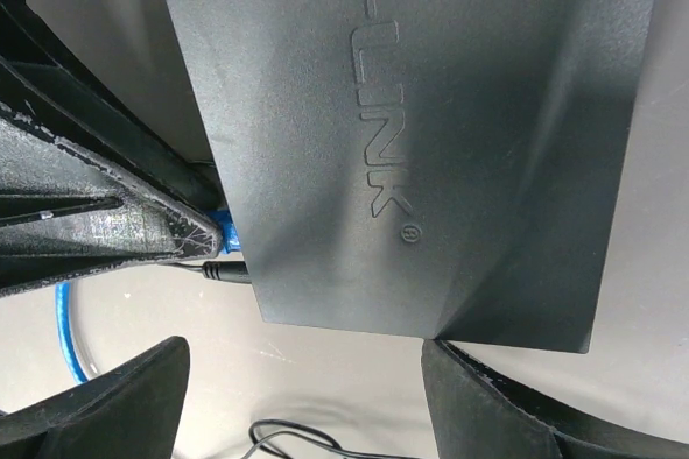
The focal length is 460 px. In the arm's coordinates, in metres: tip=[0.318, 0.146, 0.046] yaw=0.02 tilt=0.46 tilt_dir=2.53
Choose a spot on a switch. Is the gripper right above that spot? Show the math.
Switch: pixel (409, 175)
Spot straight below the gripper: (313, 330)
Error right in the picture ≈ 0.025 m
Error up in the picture ≈ 0.060 m
Picture right, in the arm's axes = (cos(yaw), sin(yaw)) = (cos(0.02), sin(0.02)) = (1.000, 0.020)
Picture up, in the arm's axes = (-sin(yaw), cos(yaw)) = (-0.020, 1.000)
Move = error right × picture right + error up × picture up = 0.025 × (1.000, 0.020) + 0.060 × (-0.020, 1.000) = (0.024, 0.060) m
Goal = tip + move = (0.318, 0.146) + (0.024, 0.060) = (0.342, 0.206) m
Length of the move = √(0.024² + 0.060²) = 0.065 m
Lined up (within 0.02 m)? 0.065 ≥ 0.02, so no
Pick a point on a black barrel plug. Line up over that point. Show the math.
Black barrel plug: pixel (223, 272)
Spot straight below the gripper: (313, 330)
Error right in the picture ≈ -0.037 m
Error up in the picture ≈ 0.012 m
Picture right, in the arm's axes = (cos(yaw), sin(yaw)) = (cos(0.02), sin(0.02)) = (1.000, 0.020)
Picture up, in the arm's axes = (-sin(yaw), cos(yaw)) = (-0.020, 1.000)
Move = error right × picture right + error up × picture up = -0.037 × (1.000, 0.020) + 0.012 × (-0.020, 1.000) = (-0.037, 0.011) m
Goal = tip + move = (0.318, 0.146) + (-0.037, 0.011) = (0.281, 0.157) m
Length of the move = √((-0.037)² + 0.011²) = 0.039 m
Lined up already (within 0.02 m)? 0.039 ≥ 0.02, so no
